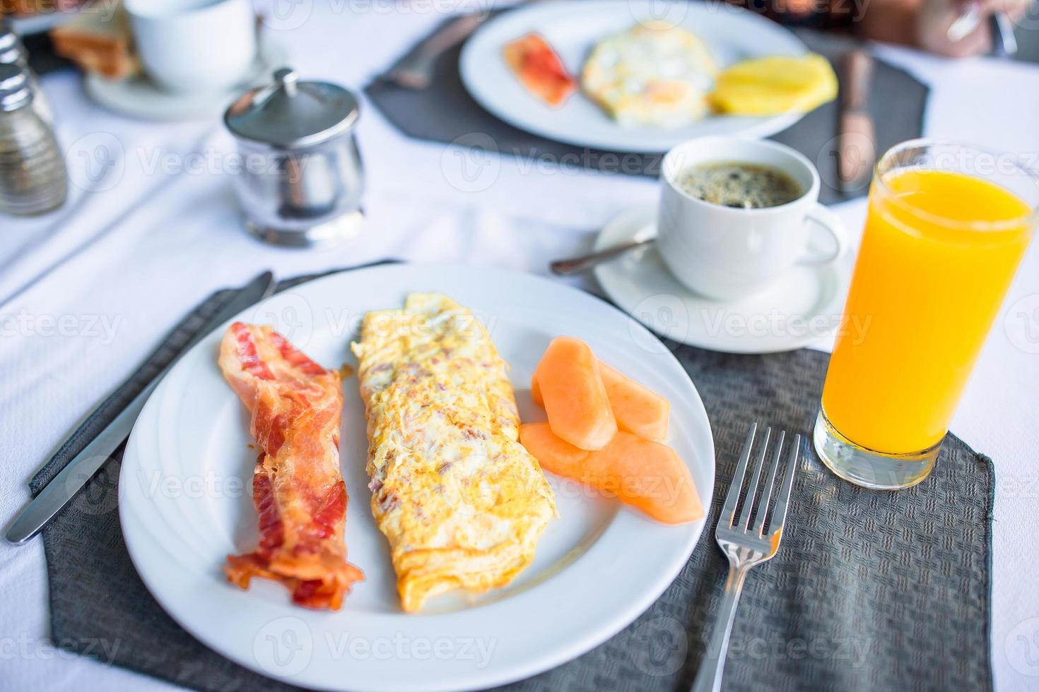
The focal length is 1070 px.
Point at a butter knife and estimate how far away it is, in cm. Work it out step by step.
Position in the image: (119, 426)
Endpoints: (11, 541), (269, 272)
Span in pixels = sqrt((269 - 11)**2 + (541 - 272)**2) = 373 px
Physical span ~ 18.2 cm
Distance from the camera = focal length * physical span / span in pixels = 1070 * 18.2 / 373 = 52.2 cm
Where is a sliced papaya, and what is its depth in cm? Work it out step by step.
Position in the image: (621, 471)
Endpoints: (519, 433), (702, 506)
Span in pixels = sqrt((702 - 519)**2 + (506 - 433)**2) = 197 px
Physical span ~ 9.1 cm
Distance from the camera = focal length * physical span / span in pixels = 1070 * 9.1 / 197 = 49.4 cm
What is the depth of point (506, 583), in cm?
46.6
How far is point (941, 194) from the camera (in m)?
0.483
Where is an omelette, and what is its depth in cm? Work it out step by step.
Position in the image: (444, 452)
Endpoints: (413, 294), (476, 589)
Span in pixels = sqrt((476 - 413)**2 + (589 - 294)**2) = 302 px
Physical span ~ 14.3 cm
Distance from the camera = focal length * physical span / span in pixels = 1070 * 14.3 / 302 = 50.7 cm
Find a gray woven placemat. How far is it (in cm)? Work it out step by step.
Position in the image: (502, 137)
Endpoints: (389, 121), (922, 121)
Span in pixels = 922 - 389 = 533 px
Physical span ~ 39.0 cm
Distance from the camera = focal length * physical span / span in pixels = 1070 * 39.0 / 533 = 78.3 cm
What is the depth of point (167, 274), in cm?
66.0
